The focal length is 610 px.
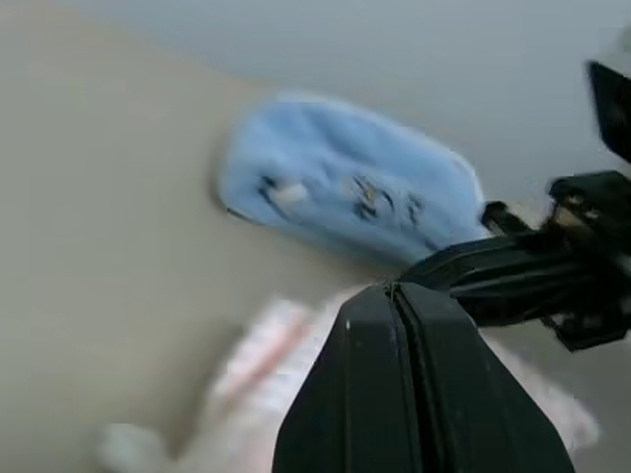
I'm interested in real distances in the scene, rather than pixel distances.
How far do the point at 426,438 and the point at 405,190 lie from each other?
0.316 m

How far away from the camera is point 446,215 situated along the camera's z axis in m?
0.368

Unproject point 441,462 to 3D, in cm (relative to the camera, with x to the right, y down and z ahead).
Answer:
(1.3, 2.3, 6.0)

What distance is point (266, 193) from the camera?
0.353 m

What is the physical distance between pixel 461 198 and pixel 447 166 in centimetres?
3.3

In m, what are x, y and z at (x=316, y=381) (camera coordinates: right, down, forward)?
(0.000, 0.017, 0.072)

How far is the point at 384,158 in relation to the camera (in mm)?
397

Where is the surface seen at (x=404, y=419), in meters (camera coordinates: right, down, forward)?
(0.009, 0.019, 0.063)

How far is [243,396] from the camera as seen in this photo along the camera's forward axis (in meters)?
0.223

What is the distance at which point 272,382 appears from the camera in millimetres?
235

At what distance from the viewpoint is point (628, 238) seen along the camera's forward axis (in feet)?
0.677

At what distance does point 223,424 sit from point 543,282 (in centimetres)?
12.1

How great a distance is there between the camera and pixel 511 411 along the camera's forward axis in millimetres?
65

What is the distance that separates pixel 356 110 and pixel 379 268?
0.413 ft

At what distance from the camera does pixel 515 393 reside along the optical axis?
6.8 cm

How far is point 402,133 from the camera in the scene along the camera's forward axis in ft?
1.375
